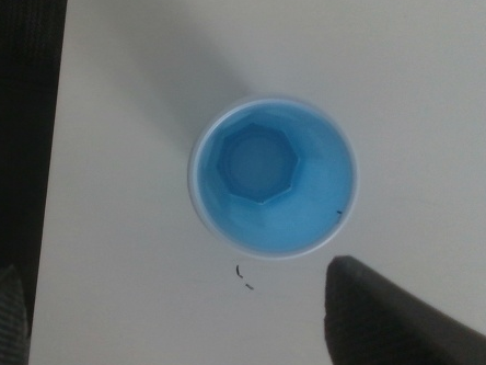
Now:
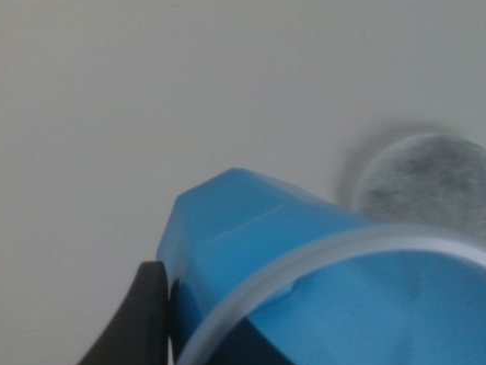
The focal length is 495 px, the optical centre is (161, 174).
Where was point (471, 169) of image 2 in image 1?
out of view
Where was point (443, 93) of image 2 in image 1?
out of view
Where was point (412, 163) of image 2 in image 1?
out of view
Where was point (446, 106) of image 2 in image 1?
out of view
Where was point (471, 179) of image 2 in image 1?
out of view
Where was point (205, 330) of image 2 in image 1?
on the gripper
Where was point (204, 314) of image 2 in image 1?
on the gripper
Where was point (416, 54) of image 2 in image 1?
out of view
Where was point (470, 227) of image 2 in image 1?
out of view
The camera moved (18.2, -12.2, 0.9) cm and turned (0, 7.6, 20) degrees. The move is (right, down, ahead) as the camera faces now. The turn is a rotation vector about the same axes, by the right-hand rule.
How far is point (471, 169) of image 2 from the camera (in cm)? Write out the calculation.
Same point in image 1: out of view, so can't triangulate
Estimated depth ~ 28.9 cm
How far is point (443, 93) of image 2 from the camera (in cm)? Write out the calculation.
Same point in image 1: out of view, so can't triangulate
Estimated depth ~ 28.9 cm
